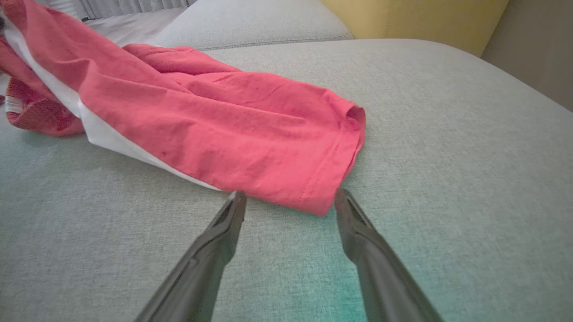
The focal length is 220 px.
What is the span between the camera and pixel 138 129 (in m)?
0.16

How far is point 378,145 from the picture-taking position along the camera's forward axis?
196mm

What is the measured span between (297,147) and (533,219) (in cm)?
17.4

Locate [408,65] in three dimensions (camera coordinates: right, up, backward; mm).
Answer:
(175, 163, -313)

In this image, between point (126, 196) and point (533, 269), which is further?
point (126, 196)

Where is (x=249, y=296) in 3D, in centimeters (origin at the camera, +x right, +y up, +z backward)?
(-2.2, -6.9, -12.9)

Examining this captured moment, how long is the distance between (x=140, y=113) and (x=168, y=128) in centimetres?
2.7

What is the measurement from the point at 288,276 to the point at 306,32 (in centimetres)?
59.0

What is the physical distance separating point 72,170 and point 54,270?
85 mm

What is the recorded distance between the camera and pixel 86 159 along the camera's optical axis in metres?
0.18

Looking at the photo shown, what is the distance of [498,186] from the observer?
0.17 metres

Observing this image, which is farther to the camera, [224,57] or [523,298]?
[224,57]

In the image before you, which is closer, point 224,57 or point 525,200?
point 525,200

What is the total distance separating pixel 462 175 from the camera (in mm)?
173

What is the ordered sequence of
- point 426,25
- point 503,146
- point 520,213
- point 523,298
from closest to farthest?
point 523,298, point 520,213, point 503,146, point 426,25

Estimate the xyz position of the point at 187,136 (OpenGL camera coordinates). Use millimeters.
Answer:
(-74, 32, -165)

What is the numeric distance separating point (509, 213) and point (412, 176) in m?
0.07

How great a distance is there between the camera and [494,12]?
48.2cm

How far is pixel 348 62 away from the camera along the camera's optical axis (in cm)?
32.0

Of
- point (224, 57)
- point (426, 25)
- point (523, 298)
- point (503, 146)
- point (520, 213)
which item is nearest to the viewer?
point (523, 298)

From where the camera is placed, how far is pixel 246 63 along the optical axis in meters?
0.32

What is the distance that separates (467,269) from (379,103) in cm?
17.7

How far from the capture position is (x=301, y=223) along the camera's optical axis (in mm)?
153
